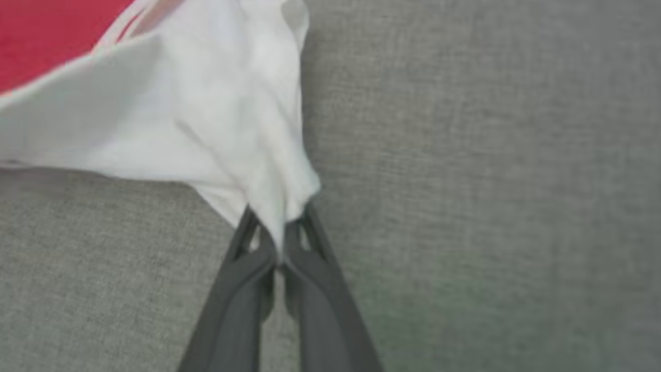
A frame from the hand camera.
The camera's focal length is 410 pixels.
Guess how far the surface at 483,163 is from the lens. 13.8 centimeters.
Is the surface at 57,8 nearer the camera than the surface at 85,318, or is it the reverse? The surface at 85,318.
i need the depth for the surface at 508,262 13.0 centimeters.
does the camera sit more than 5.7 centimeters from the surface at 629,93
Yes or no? Yes.
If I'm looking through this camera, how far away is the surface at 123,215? 14.1 centimeters.
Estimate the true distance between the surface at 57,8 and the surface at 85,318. 13.2 centimeters.
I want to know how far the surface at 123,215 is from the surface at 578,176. 15.5 centimeters.
